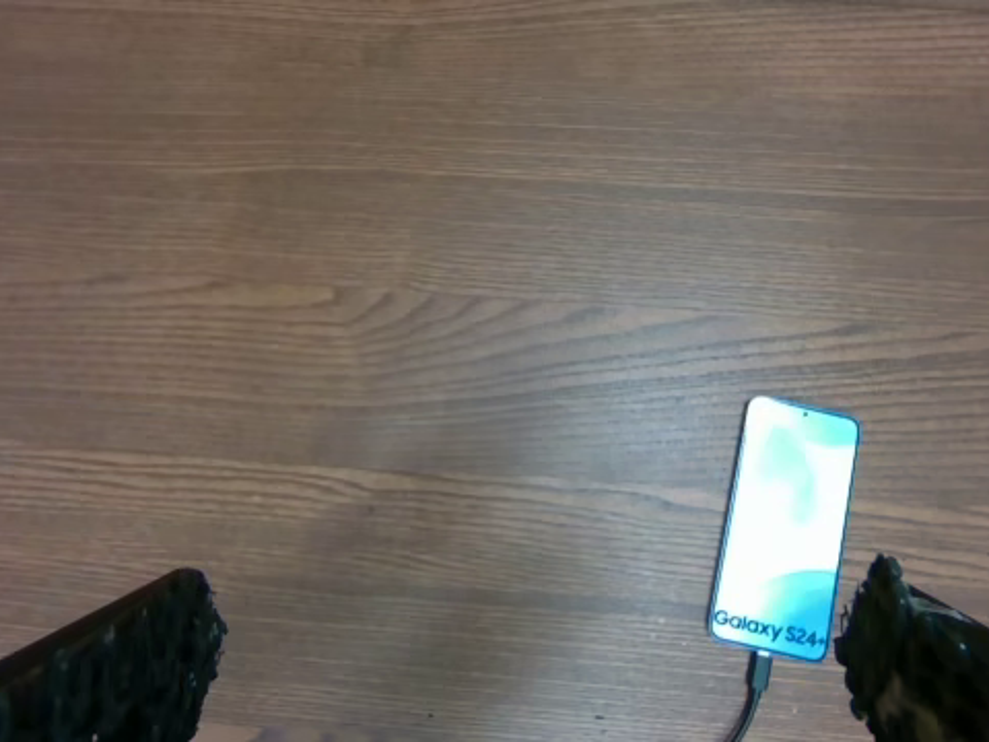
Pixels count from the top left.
1. Looking at this picture, how long is the phone at [781, 545]?
A: 67 centimeters
B: 16 centimeters
C: 32 centimeters
D: 139 centimeters
B
2. How far off is the phone at [781, 545] from whoever took this picture?
A: 27 centimeters
B: 11 centimeters
C: 43 centimeters
D: 17 centimeters
C
3. Looking at the phone at [781, 545], how wide is it?
A: 7 centimeters
B: 17 centimeters
C: 11 centimeters
A
